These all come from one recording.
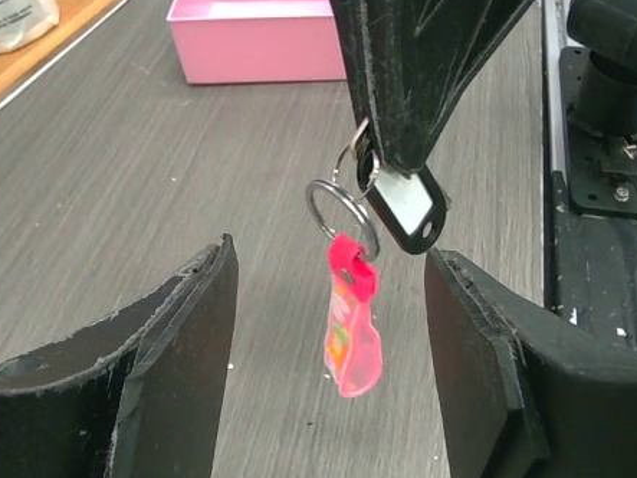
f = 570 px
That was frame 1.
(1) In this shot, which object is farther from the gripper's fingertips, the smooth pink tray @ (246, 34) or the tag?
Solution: smooth pink tray
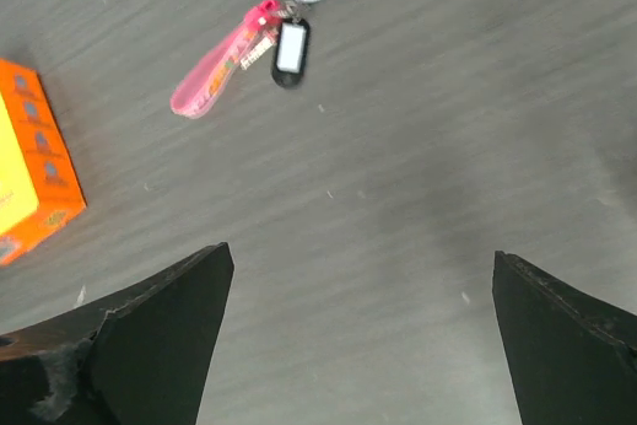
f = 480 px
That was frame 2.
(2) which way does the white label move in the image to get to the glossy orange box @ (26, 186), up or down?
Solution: down
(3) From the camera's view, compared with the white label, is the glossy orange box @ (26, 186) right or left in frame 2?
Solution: left
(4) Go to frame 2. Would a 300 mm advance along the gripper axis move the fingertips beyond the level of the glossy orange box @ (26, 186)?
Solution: Yep
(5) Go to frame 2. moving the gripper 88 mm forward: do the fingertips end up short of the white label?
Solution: Yep
